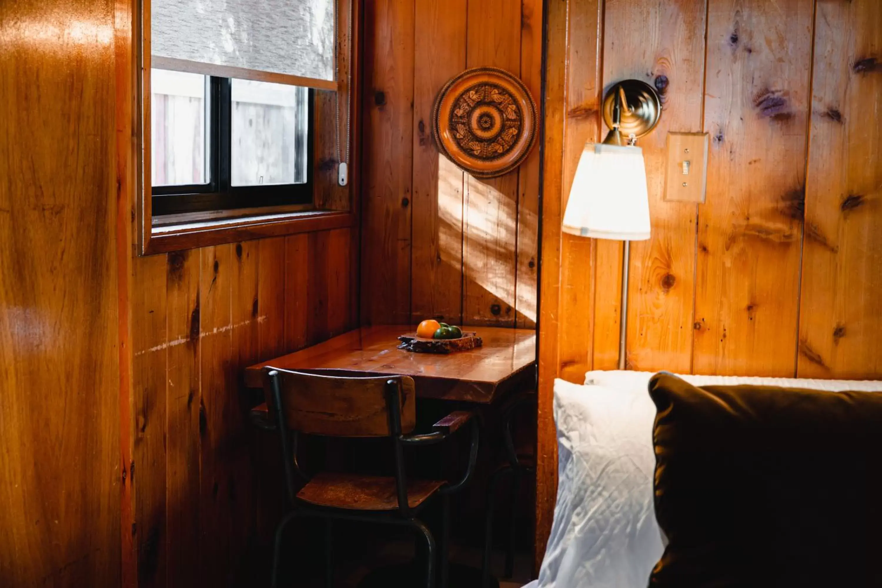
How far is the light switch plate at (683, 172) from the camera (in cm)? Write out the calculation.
Edges: (688, 132), (685, 202)
Physical size ≈ 15.0 cm
Size in the image = √((688 - 685)² + (202 - 132)²) = 70 px
Focal length ≈ 920 px
Distance = focal length · physical size / size in the image = 920 · 15.0 / 70 = 197.1 cm
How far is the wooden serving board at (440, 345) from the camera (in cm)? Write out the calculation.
Edges: (398, 346), (482, 341)
Physical size ≈ 28.1 cm
Size in the image = √((482 - 398)² + (346 - 341)²) = 84 px
Distance = focal length · physical size / size in the image = 920 · 28.1 / 84 = 307.8 cm
